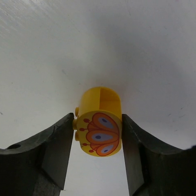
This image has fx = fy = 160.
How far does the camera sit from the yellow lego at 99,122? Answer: 5.0 inches.
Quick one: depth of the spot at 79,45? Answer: 4.8 inches.
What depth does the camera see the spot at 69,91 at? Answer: 5.9 inches.
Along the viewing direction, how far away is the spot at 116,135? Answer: 5.3 inches.
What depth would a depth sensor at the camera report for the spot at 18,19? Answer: 4.4 inches.
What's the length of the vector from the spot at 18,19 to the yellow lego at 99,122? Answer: 3.7 inches.
